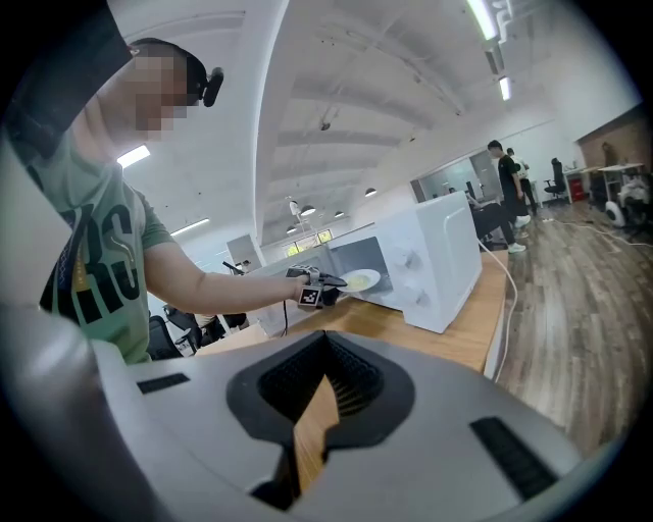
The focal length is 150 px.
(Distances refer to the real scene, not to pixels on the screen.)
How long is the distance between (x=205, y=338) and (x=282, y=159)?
4.367 metres

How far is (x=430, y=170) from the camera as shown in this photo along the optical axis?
4559mm

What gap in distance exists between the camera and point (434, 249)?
8.98 inches

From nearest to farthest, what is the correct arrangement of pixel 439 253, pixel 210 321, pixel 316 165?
pixel 439 253
pixel 210 321
pixel 316 165

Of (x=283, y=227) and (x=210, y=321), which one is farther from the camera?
(x=283, y=227)

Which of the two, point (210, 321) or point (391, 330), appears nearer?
point (391, 330)

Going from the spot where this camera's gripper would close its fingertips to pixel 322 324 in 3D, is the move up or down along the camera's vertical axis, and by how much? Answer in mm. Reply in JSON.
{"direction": "down", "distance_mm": 171}

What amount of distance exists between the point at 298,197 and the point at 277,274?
5.757m

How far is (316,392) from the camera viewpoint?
24.0 centimetres

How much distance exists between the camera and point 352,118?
3.025m

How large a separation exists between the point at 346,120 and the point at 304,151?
54.03 inches

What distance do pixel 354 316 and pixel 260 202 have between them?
278.2 cm

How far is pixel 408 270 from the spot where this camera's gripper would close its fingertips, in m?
0.229

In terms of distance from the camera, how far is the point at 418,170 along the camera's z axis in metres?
4.865

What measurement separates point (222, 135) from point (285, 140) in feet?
4.754

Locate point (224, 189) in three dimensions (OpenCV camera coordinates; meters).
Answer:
(-3.095, -2.118, 3.926)

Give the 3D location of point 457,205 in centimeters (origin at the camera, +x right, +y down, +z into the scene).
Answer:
(30.6, -12.6, 28.8)

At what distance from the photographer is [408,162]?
195.69 inches

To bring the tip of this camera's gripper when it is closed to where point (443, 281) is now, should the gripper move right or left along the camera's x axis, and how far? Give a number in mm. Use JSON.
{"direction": "right", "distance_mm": 213}

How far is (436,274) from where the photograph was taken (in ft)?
0.744

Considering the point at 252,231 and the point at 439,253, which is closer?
the point at 439,253

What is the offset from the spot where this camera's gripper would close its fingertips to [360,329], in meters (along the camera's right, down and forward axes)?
(0.098, 0.141, 0.288)

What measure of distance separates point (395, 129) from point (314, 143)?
8.820 feet

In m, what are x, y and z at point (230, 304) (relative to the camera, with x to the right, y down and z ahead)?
(-0.248, 0.115, 0.346)

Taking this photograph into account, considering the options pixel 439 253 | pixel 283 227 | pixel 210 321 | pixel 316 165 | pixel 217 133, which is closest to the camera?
pixel 439 253

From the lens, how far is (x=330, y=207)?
637.6cm

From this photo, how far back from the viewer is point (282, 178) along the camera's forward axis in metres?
4.656
